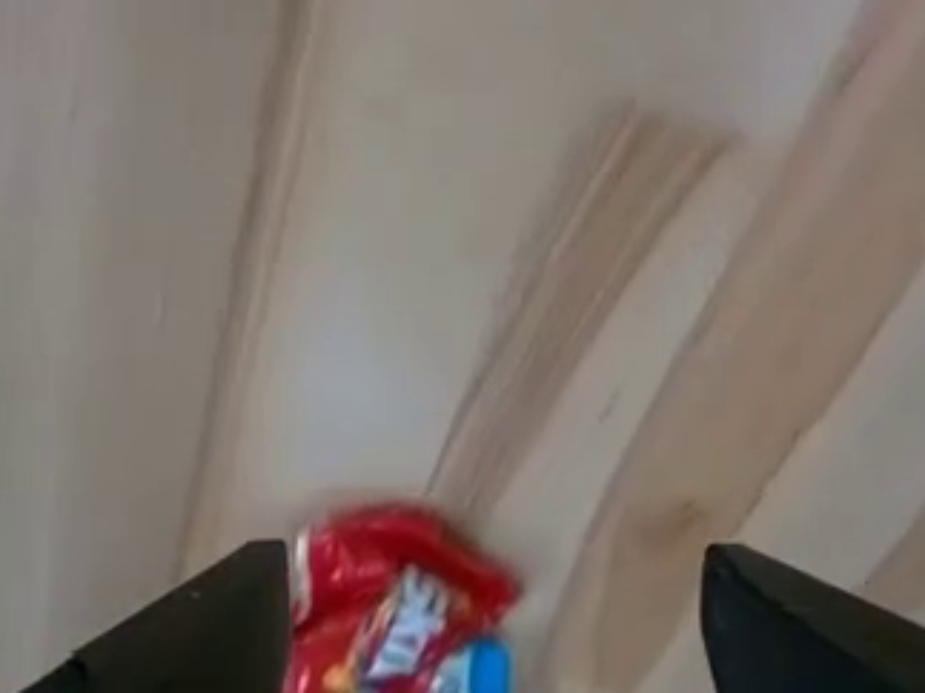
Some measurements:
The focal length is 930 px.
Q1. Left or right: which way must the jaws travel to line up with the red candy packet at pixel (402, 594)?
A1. Left

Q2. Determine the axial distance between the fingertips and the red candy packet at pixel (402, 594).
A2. 10 cm

